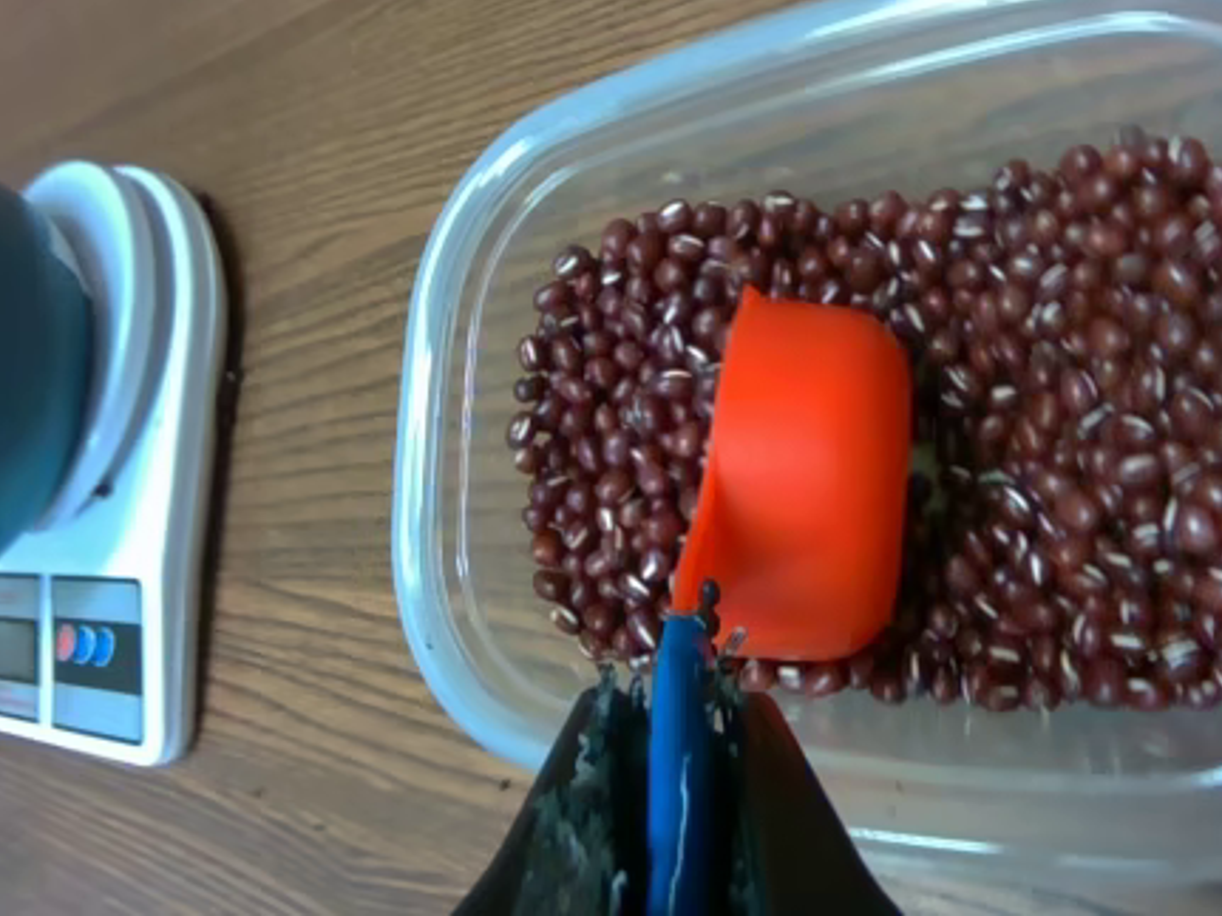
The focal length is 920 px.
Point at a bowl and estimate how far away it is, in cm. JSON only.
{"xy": [988, 60], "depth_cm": 13.1}
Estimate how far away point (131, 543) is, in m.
0.313
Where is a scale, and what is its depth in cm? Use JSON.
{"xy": [75, 670], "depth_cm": 32.9}
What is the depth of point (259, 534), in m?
0.313
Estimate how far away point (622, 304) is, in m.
0.178
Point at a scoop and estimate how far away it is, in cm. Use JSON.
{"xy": [800, 506], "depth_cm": 13.6}
